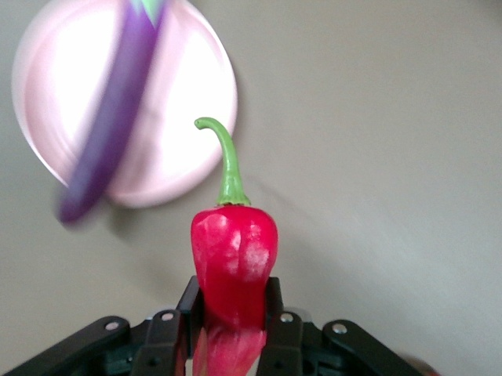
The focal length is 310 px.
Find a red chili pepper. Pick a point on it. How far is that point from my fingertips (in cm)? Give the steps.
Where the fingertips would meet: pixel (234, 306), depth ≈ 16.4 cm
Red chili pepper: pixel (233, 266), depth ≈ 13.1 cm
Ahead = object depth - fingertip depth = 13.1 - 16.4 = -3.3 cm
Right of the fingertips ≈ 0.2 cm
Down from the fingertips ≈ -3.0 cm
Straight-line distance = √(ahead² + right² + down²) = √((-3.3)² + 0.2² + (-3.0)²) = 4.5 cm
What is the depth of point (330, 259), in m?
0.307
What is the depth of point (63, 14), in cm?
27.6
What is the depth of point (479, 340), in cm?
31.2
